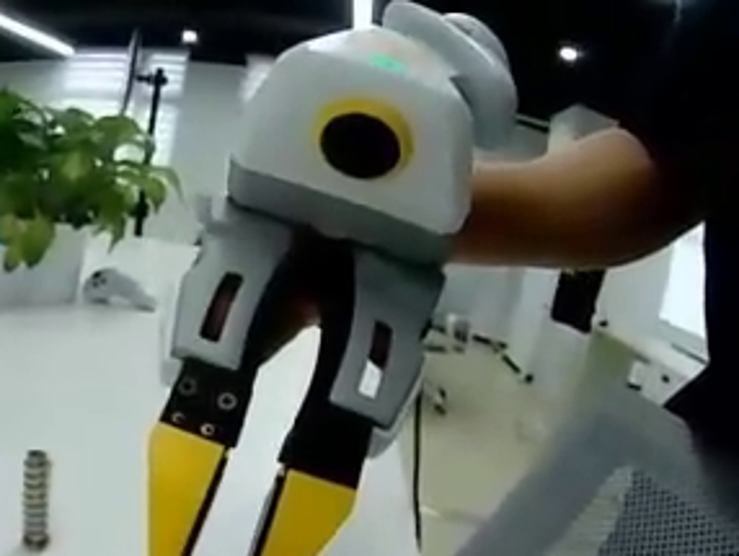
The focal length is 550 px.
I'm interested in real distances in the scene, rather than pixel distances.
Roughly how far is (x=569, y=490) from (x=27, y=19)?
5665mm

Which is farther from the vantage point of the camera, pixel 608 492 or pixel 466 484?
pixel 466 484

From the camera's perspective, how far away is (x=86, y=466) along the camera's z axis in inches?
12.61

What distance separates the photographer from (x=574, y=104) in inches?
193.60

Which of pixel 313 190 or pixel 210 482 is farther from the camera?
pixel 313 190

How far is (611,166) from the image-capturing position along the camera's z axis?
35.9 cm

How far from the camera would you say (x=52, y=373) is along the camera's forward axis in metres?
0.465

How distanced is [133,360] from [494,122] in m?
0.509

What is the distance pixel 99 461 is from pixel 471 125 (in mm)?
327

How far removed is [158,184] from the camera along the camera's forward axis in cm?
84.9

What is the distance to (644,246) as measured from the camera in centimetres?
37.9

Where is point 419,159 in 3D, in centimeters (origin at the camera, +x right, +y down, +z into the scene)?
(1.6, -3.5, 15.9)

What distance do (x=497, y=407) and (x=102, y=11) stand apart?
471.2cm

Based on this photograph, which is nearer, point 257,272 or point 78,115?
point 257,272

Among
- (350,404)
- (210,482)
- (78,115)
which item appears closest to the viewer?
(210,482)

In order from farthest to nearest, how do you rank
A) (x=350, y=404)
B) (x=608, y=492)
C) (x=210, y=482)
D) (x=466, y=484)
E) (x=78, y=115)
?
(x=466, y=484) > (x=78, y=115) > (x=608, y=492) > (x=350, y=404) > (x=210, y=482)

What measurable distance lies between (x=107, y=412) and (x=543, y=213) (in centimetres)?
37.5

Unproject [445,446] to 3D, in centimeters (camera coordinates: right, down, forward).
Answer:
(43.1, 85.9, 280.3)

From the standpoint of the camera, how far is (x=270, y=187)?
0.174 metres

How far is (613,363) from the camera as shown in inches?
133.66

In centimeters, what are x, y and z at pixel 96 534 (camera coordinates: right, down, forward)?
(-14.9, 14.3, 25.4)

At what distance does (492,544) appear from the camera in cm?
29.6

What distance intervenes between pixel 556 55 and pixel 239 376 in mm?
4863
